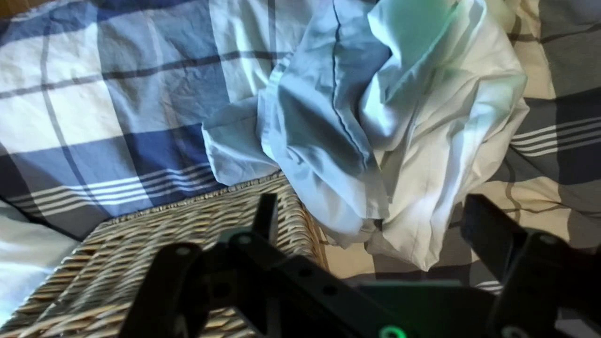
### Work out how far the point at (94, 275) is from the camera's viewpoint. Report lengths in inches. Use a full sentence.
In this image, the depth of the point at (94, 275) is roughly 15.6 inches.

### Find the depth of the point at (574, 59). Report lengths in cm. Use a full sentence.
The distance from the camera to the point at (574, 59) is 41.5 centimeters.

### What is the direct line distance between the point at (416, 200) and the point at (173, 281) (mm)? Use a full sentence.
Taking depth into account, the point at (416, 200) and the point at (173, 281) are 331 millimeters apart.

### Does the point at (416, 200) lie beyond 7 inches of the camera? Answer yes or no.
Yes.

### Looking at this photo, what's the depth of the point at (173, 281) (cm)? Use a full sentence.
Seen from the camera, the point at (173, 281) lies at a depth of 9.4 centimeters.

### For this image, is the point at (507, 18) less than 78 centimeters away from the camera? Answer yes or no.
Yes.

